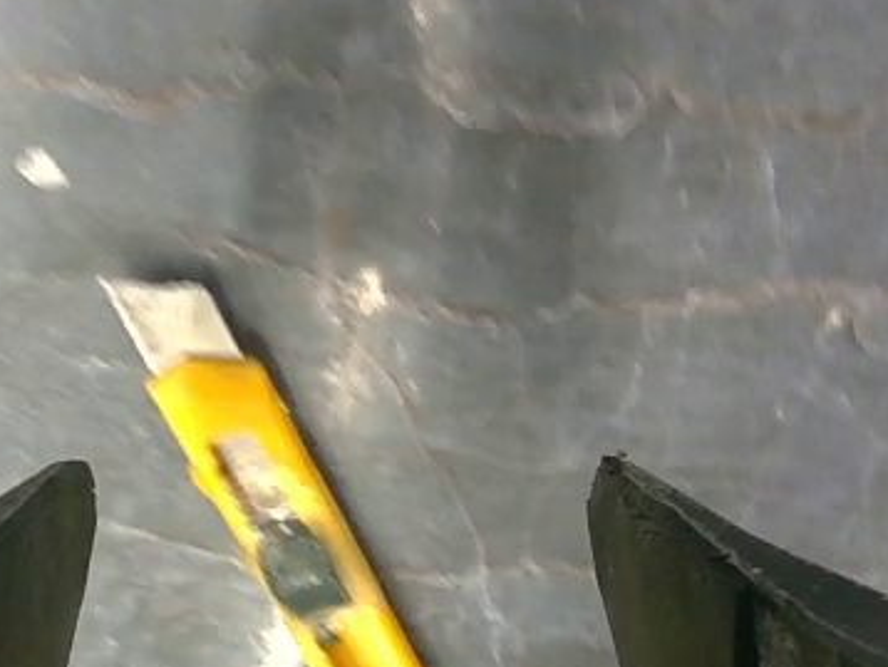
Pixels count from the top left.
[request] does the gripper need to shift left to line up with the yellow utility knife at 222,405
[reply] yes
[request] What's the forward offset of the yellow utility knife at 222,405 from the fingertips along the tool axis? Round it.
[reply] Approximately 3 centimetres.
